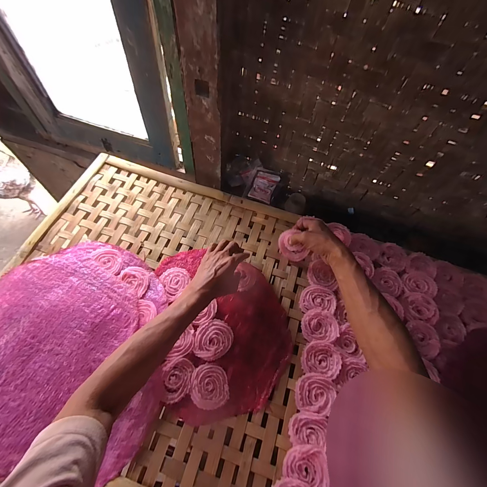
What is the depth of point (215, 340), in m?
0.493
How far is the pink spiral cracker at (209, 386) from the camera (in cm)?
46.0
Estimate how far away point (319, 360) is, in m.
0.485
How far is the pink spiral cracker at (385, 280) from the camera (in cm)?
58.2
